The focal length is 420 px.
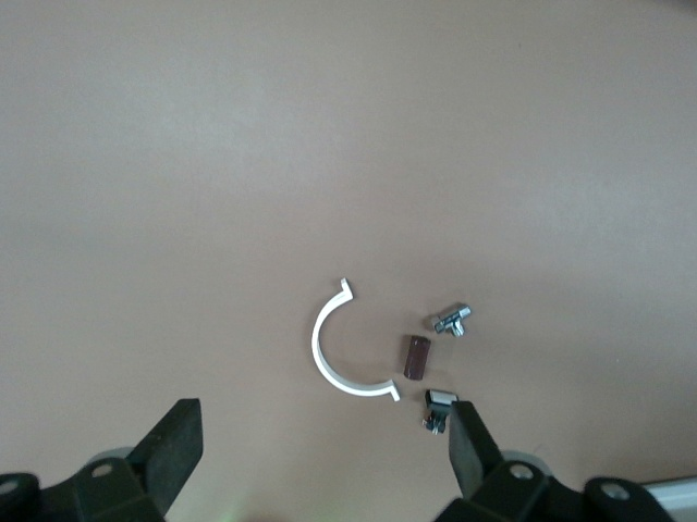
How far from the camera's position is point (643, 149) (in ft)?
1.920

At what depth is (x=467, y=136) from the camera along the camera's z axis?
0.585 meters

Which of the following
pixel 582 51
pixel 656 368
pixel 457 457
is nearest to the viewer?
pixel 457 457

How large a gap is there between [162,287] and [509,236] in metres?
0.515

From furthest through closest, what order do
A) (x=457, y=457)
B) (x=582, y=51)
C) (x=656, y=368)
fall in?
(x=656, y=368), (x=582, y=51), (x=457, y=457)

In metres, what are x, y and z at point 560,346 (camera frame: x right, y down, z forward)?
(0.316, 0.123, 0.637)

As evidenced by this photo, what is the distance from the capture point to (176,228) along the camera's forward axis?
0.612m

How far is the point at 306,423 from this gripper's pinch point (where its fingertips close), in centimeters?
53.6

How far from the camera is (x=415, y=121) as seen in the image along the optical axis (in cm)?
58.3

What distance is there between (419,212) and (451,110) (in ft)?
0.479

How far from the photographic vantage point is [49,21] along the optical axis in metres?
0.567

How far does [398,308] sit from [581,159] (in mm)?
333

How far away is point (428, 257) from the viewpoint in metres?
0.615

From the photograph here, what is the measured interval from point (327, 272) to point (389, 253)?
95mm

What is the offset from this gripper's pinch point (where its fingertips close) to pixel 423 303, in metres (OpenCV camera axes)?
(0.116, -0.005, 0.463)

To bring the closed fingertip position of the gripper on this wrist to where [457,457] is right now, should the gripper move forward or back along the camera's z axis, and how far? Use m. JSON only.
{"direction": "back", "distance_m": 0.029}

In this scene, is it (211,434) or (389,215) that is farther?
(211,434)

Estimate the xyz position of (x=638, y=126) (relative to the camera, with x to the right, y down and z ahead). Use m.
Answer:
(0.398, -0.193, 0.580)

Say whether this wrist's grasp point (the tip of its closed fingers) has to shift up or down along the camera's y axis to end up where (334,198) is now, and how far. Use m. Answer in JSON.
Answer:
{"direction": "up", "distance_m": 0.158}

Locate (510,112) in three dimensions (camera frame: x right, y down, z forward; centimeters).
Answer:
(21.8, -21.2, 57.9)

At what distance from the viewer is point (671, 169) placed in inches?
23.20

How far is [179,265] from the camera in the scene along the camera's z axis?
0.622m

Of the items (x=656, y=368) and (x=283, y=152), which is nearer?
(x=283, y=152)

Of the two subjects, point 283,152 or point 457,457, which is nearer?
point 457,457

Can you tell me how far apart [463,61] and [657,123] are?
28.3 cm

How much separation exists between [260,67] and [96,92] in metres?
0.233

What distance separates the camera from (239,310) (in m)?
0.632
